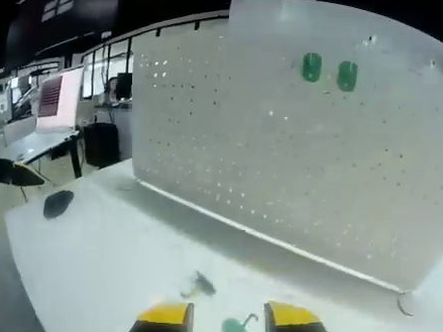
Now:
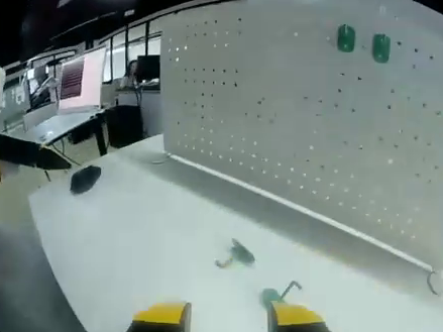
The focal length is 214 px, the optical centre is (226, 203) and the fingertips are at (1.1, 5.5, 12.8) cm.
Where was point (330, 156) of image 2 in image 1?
[295, 184]
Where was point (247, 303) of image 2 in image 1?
out of view
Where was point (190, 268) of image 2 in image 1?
[154, 299]
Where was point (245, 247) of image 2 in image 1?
[207, 278]
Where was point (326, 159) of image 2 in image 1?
[291, 187]
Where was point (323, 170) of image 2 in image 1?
[288, 198]
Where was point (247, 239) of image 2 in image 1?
[209, 270]
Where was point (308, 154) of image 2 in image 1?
[272, 183]
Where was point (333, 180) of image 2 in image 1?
[299, 207]
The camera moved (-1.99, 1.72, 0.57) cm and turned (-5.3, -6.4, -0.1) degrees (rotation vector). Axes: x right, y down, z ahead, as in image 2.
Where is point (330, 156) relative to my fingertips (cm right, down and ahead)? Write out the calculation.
Same point in image 1: (295, 184)
Lens distortion: too large to triangulate
Depth by eye ≈ 30.4 cm
Right of the camera ≈ 16.4 cm
Down from the camera ≈ -7.3 cm
Offset = (right, down, depth) - fingertips = (16.4, -7.3, 30.4) - (1.1, 5.5, 12.8) = (15.3, -12.8, 17.6) cm
Between the fingers? no
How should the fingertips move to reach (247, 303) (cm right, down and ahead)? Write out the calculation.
Same point in image 1: out of view, so can't triangulate
Depth by eye ≈ 23.4 cm
Right of the camera ≈ 2.5 cm
Down from the camera ≈ 11.9 cm
Offset = (right, down, depth) - fingertips = (2.5, 11.9, 23.4) - (1.1, 5.5, 12.8) = (1.4, 6.4, 10.6) cm
Between the fingers? no
